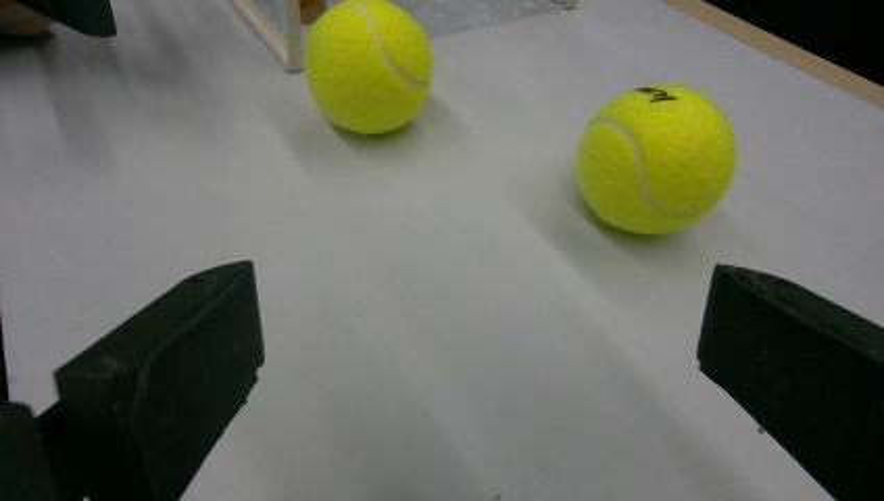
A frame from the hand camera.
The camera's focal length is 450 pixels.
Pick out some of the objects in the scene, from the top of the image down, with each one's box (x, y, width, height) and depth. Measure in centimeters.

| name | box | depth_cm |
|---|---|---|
| yellow tennis ball | [304, 0, 130, 134] | 21.0 |
| wooden frame box | [667, 0, 217, 109] | 41.9 |
| yellow tennis ball | [578, 84, 160, 150] | 17.8 |

